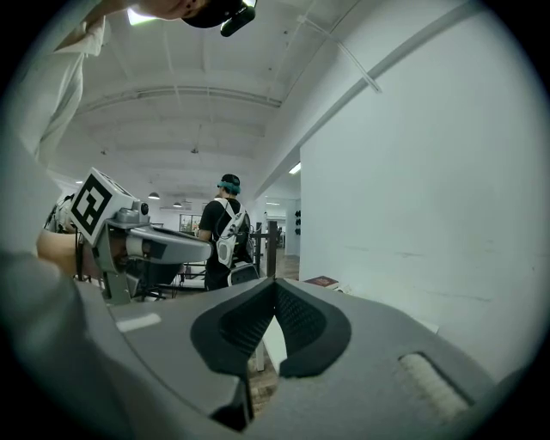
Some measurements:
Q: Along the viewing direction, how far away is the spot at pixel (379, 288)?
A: 0.521 m
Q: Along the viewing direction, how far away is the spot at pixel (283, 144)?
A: 1.815 m
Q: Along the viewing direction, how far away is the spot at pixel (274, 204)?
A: 5.106 m
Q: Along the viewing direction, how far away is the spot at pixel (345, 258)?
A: 0.778 m
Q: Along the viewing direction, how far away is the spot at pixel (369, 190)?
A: 0.643 m
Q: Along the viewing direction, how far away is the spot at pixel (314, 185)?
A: 1.176 m
